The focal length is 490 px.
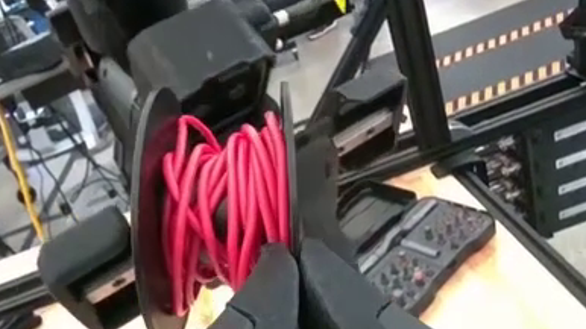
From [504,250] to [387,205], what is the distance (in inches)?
5.93

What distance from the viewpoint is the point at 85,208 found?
2.667m

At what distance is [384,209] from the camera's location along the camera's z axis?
0.609m

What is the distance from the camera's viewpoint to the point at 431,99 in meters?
0.630

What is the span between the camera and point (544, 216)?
727 millimetres

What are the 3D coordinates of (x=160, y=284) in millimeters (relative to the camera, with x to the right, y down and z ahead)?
(-36, 32, 128)

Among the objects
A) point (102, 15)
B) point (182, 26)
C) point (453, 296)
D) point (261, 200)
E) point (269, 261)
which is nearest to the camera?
point (269, 261)

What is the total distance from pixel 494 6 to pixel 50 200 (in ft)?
10.214

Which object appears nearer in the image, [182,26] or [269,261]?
[269,261]

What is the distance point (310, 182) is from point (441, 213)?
0.372 meters

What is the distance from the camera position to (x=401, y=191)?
61.5 centimetres

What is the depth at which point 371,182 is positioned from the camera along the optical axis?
661 mm

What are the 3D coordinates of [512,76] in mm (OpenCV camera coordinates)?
(1066, -429, 2504)

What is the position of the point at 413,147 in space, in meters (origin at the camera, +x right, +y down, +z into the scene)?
(0.165, -0.023, 0.697)

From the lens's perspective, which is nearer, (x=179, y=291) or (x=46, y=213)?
(x=179, y=291)

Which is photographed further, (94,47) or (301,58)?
(301,58)

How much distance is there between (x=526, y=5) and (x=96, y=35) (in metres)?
3.561

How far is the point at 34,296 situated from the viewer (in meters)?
0.672

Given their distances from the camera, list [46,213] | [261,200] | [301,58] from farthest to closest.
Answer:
1. [301,58]
2. [46,213]
3. [261,200]

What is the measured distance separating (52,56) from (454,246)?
0.817 meters

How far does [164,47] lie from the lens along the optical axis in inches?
7.07

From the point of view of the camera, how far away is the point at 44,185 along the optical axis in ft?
9.766

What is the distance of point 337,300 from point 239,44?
131mm
